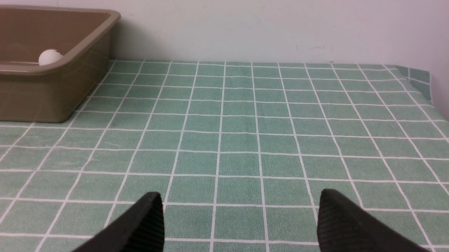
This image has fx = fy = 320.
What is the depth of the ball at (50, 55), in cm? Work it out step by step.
Physical size ≈ 3.4 cm
Endpoints: (38, 60), (59, 53)
Apparent size = √((59 - 38)² + (60 - 53)²) = 22 px
Distance from the camera = focal length × physical size / apparent size = 320 × 3.4 / 22 = 49.5 cm
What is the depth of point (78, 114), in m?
0.43
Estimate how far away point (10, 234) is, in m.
0.28
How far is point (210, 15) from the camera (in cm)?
53.2
